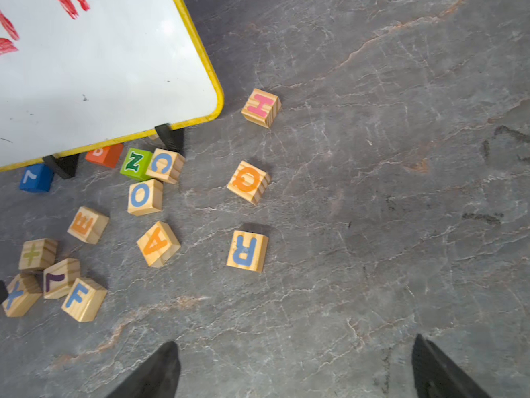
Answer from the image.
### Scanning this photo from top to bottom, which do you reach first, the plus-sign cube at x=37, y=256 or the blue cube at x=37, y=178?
the blue cube

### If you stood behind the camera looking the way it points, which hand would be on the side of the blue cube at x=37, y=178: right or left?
left

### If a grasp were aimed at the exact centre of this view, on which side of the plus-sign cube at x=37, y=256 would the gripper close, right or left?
right

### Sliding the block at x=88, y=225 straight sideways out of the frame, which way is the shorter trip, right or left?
left

